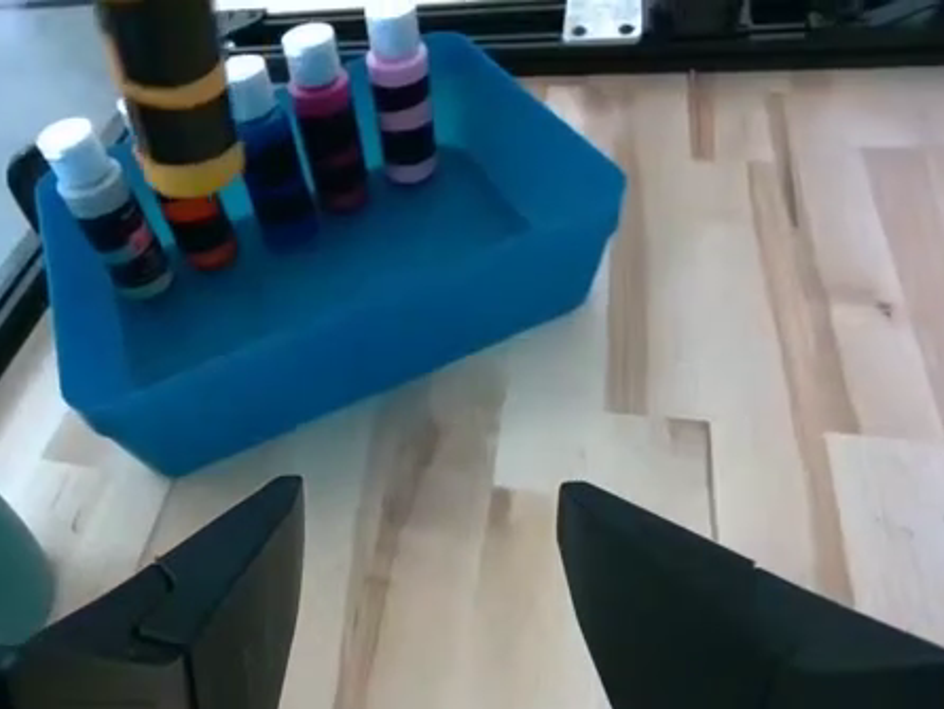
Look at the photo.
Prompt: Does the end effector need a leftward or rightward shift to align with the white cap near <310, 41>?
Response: left

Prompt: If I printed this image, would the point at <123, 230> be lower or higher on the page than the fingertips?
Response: higher

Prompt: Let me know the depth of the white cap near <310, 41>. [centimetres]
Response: 34

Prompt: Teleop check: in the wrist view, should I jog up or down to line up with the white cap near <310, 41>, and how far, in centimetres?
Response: 10 up

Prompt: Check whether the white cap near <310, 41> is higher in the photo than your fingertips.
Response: yes

